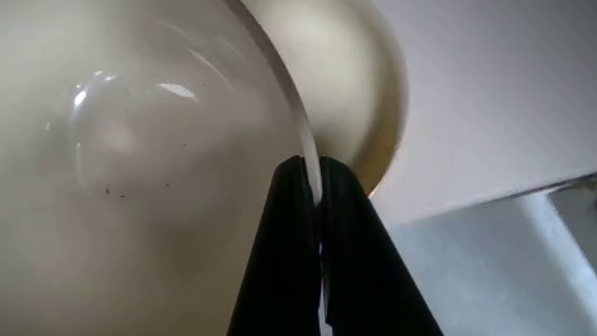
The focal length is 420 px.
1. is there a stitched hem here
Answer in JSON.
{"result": false}
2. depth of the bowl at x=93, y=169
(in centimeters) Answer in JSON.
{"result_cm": 17.5}
